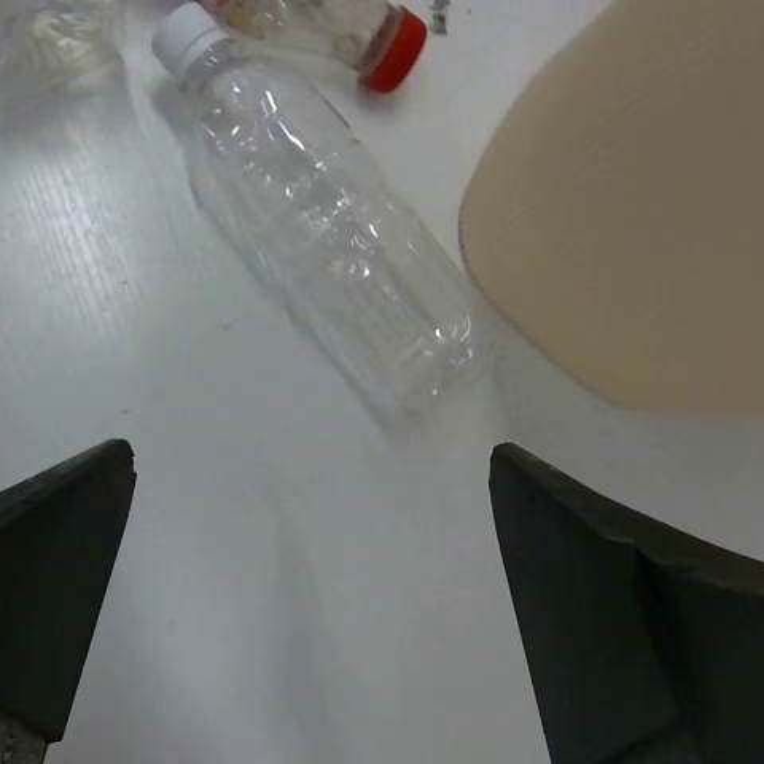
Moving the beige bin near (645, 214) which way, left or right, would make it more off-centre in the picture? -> right
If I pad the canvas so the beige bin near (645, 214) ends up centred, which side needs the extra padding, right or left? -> right
